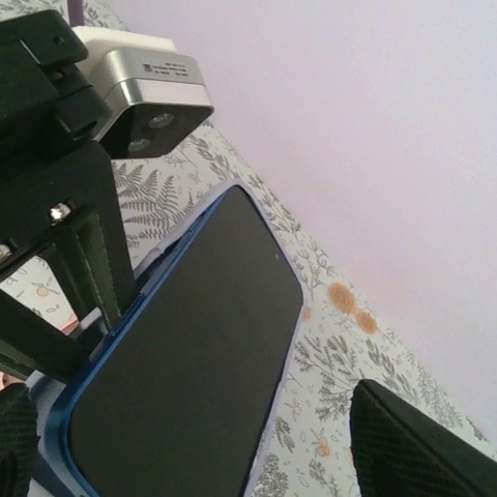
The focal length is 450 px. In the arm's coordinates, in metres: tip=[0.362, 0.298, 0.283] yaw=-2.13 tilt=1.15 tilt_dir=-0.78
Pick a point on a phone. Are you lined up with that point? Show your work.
Phone: at (157, 419)
Spot straight below the gripper: (154, 440)
Gap right in the picture ≈ 0.001 m
Gap up in the picture ≈ 0.006 m
Picture right, in the arm's axes = (cos(yaw), sin(yaw)) = (cos(-2.13), sin(-2.13)) = (-0.531, -0.848)
Picture up, in the arm's axes = (-sin(yaw), cos(yaw)) = (0.848, -0.531)
Move = gap right * picture right + gap up * picture up = 0.001 * (-0.531, -0.848) + 0.006 * (0.848, -0.531) = (0.005, -0.004) m
Target = tip + move = (0.362, 0.298) + (0.005, -0.004) = (0.367, 0.294) m
Distance to move = sqrt(0.005^2 + (-0.004)^2) = 0.006 m
Lined up (within 0.02 m)? 0.006 < 0.02, so yes
